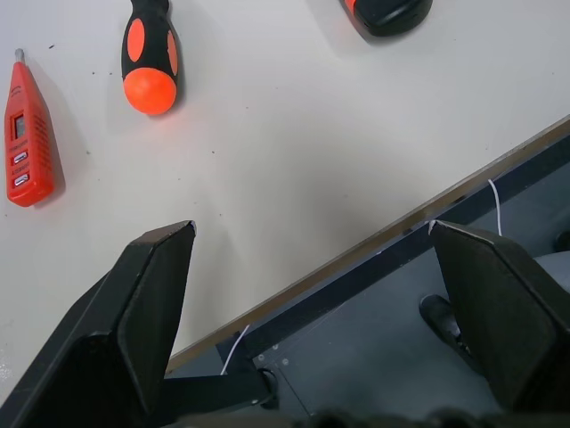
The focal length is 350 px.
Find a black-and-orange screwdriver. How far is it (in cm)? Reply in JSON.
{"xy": [149, 60], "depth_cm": 15.1}
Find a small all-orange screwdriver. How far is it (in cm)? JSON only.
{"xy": [27, 124], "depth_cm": 16.1}
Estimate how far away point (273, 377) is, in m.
0.746
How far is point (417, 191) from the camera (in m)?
0.128
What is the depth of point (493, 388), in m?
0.072
